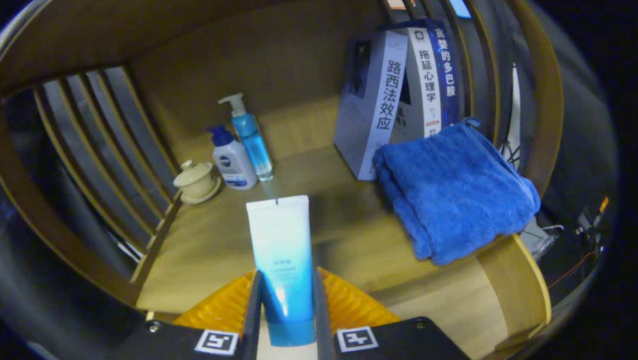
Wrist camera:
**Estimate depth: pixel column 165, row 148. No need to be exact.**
approximately 397 millimeters

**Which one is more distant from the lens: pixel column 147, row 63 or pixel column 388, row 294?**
pixel column 147, row 63

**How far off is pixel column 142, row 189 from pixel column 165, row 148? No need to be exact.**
approximately 139 millimeters

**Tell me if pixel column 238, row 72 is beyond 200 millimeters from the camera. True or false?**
true

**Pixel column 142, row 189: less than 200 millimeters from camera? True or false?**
false

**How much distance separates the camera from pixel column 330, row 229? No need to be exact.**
approximately 284 millimeters

